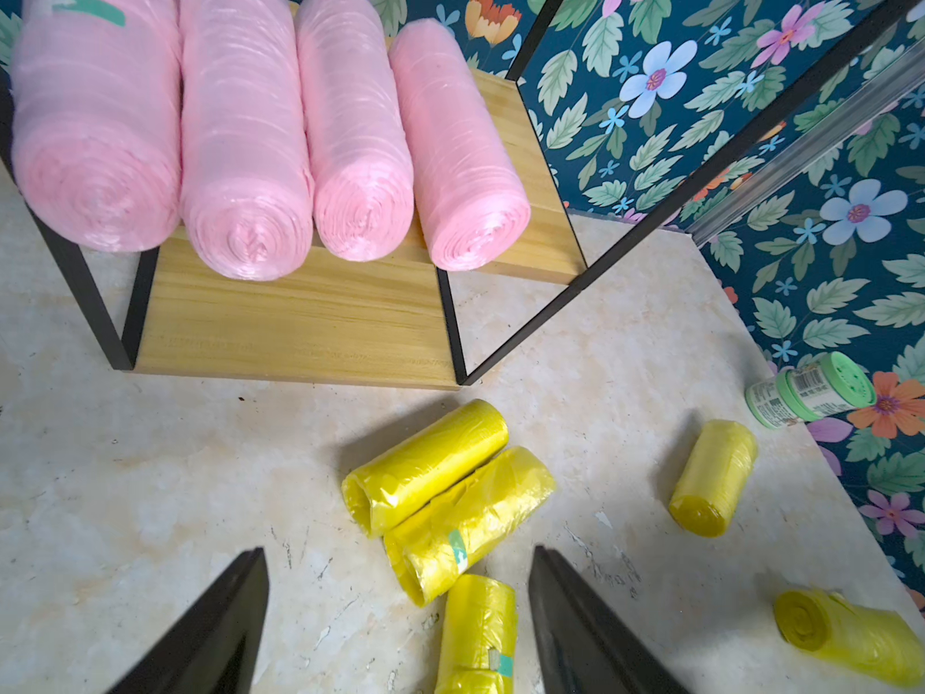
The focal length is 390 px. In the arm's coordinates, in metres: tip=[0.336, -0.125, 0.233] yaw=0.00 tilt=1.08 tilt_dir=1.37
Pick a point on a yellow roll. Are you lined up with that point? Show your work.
Yellow roll: at (387, 490)
Where the gripper would land if it went straight down: (297, 602)
Error right in the image: about 0.048 m
Error up in the image: about 0.063 m
Image right, in the arm's axes = (cos(yaw), sin(yaw)) = (cos(0.00), sin(0.00)) = (1.000, 0.000)
Image up, in the arm's axes = (-sin(yaw), cos(yaw)) = (0.000, 1.000)
Move = error right * image right + error up * image up = 0.048 * (1.000, 0.000) + 0.063 * (0.000, 1.000) = (0.048, 0.063) m
Target = tip + move = (0.336, -0.125) + (0.048, 0.063) = (0.384, -0.062) m
Distance to move = sqrt(0.048^2 + 0.063^2) = 0.079 m
Lined up (within 0.02 m)? 0.079 >= 0.02, so no
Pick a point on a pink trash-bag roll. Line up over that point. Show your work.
Pink trash-bag roll: at (95, 59)
Where the gripper would land if it went straight down: (297, 602)
Error right in the image: about -0.111 m
Error up in the image: about 0.135 m
Image right, in the arm's axes = (cos(yaw), sin(yaw)) = (cos(0.00), sin(0.00)) = (1.000, 0.000)
Image up, in the arm's axes = (-sin(yaw), cos(yaw)) = (0.000, 1.000)
Move = error right * image right + error up * image up = -0.111 * (1.000, 0.000) + 0.135 * (0.000, 1.000) = (-0.111, 0.135) m
Target = tip + move = (0.336, -0.125) + (-0.111, 0.135) = (0.225, 0.010) m
Distance to move = sqrt((-0.111)^2 + 0.135^2) = 0.175 m
Lined up already (within 0.02 m)? 0.175 >= 0.02, so no
